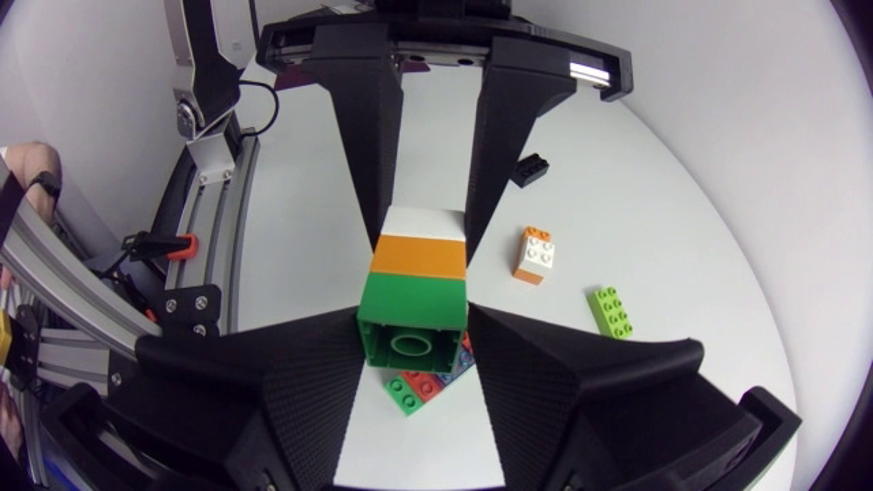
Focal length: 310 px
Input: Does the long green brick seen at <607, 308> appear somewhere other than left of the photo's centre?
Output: yes
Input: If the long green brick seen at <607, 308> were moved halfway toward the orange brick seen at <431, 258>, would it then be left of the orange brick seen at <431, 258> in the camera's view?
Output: no
